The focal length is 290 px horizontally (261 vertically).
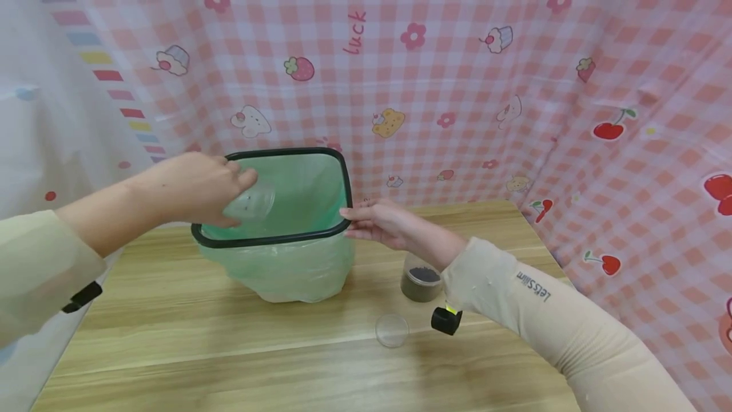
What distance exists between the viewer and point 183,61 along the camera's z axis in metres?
0.394

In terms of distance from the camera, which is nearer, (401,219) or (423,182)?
(401,219)

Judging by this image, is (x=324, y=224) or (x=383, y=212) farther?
(x=324, y=224)

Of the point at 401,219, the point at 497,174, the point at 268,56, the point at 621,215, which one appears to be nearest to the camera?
the point at 401,219

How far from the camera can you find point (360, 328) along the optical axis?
0.546 meters

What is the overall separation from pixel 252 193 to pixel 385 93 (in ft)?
1.028

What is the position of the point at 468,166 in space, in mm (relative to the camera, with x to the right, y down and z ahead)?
(238, -103, 681)

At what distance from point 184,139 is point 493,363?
67.1cm

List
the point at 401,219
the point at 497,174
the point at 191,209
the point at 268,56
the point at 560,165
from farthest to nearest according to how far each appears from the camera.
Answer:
1. the point at 497,174
2. the point at 560,165
3. the point at 268,56
4. the point at 401,219
5. the point at 191,209

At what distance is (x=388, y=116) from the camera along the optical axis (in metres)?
0.550

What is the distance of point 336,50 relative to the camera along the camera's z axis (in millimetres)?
442

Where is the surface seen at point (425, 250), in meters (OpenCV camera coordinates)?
(0.066, 0.058, 0.337)

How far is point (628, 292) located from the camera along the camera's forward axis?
500mm

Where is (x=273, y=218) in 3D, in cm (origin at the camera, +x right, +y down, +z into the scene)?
(-18.4, 2.6, 55.1)

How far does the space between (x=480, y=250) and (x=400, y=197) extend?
1.518 ft

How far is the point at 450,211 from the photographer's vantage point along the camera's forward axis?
0.788m

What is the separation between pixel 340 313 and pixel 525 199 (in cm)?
55.5

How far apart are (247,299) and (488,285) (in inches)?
19.32

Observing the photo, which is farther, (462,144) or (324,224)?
(462,144)

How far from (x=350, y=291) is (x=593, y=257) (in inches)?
19.50

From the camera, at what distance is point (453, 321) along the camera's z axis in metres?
0.309

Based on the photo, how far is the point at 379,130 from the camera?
572mm

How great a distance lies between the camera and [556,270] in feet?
2.138
